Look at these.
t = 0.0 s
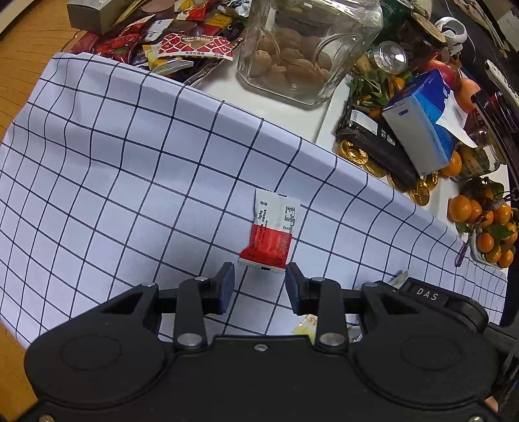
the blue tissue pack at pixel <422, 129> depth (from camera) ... 8.8 inches
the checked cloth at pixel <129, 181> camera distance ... 8.7 inches
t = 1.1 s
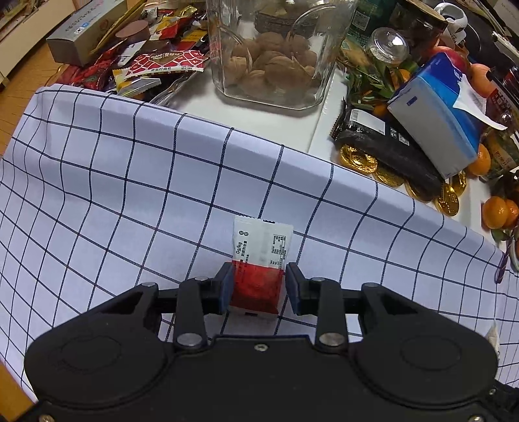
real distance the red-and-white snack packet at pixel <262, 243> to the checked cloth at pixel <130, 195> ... 4.8 inches
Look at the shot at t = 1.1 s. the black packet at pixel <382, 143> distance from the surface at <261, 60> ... 5.3 inches
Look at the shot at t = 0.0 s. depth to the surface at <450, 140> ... 8.8 inches
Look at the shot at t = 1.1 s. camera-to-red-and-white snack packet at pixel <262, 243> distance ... 7.3 inches
